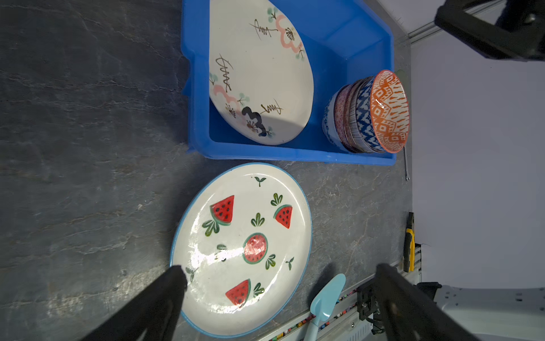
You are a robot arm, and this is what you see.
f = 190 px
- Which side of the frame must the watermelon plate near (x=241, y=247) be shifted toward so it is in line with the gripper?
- Right
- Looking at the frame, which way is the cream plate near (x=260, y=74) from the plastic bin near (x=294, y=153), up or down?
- Up
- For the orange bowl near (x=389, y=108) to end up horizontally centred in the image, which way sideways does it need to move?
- Left
